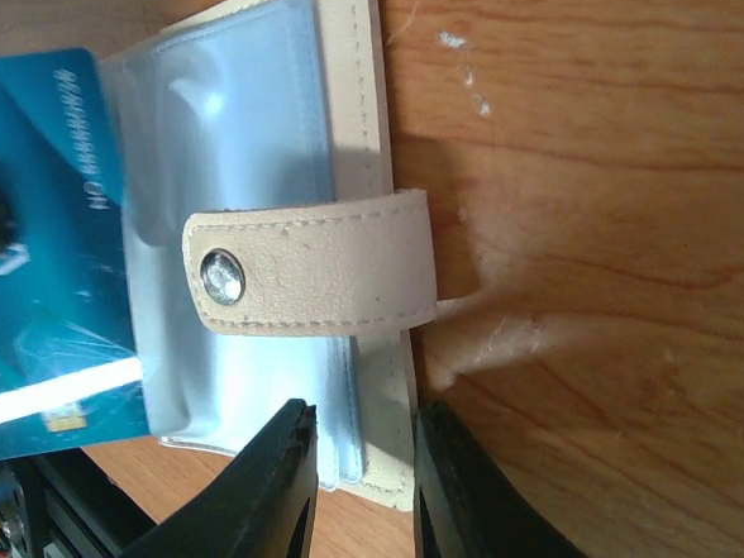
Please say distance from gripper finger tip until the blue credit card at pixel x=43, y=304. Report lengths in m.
The gap from the gripper tips to the blue credit card at pixel x=43, y=304 is around 0.074 meters.
